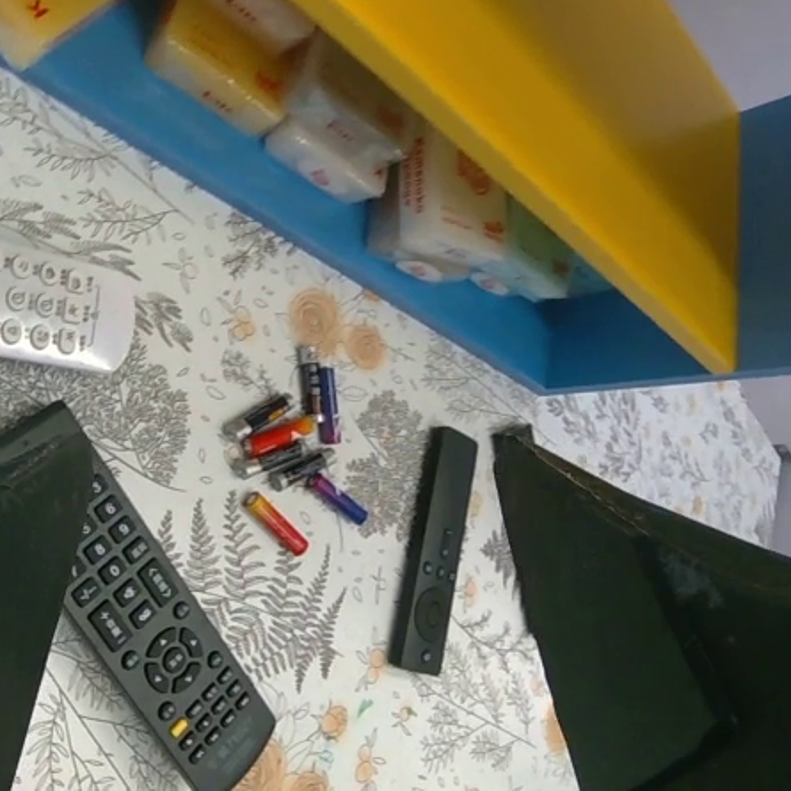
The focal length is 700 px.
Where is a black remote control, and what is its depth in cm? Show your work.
Pixel: (450, 457)
Opposite edges: (413, 671), (456, 431)
Size in pixels = sqrt((456 - 413)**2 + (671 - 431)**2) = 244 px
True size ~ 14.8 cm
Distance = focal length * true size / size in pixels = 700 * 14.8 / 244 = 42.5 cm
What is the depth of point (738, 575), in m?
0.076
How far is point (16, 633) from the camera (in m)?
0.113
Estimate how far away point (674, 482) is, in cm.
68.6
